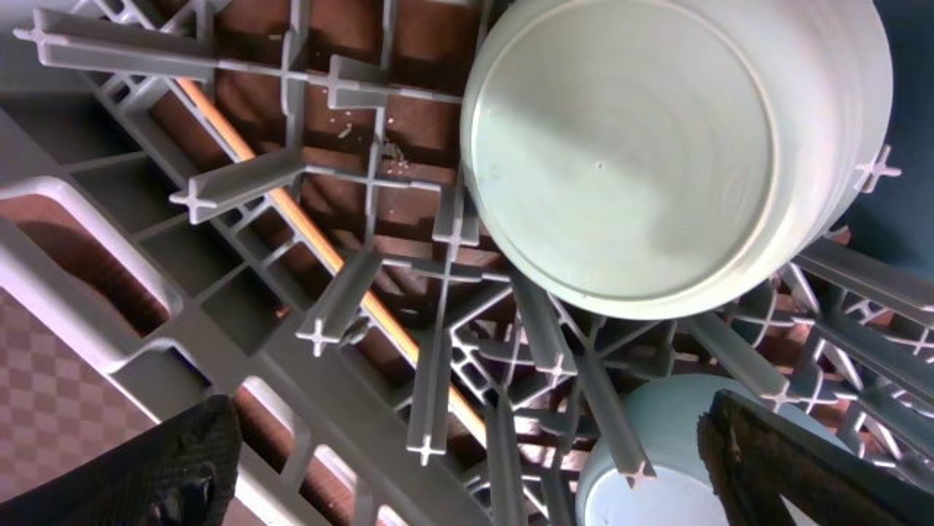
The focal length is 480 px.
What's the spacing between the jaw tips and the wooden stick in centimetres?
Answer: 15
